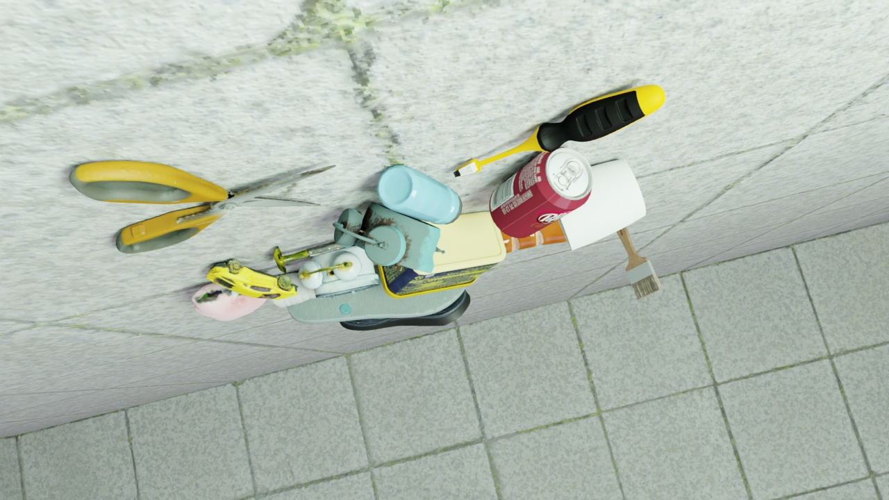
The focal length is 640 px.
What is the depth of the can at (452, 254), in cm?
80.6
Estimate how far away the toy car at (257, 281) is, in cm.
74.7
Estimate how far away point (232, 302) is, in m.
0.80
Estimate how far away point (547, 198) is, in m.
0.61
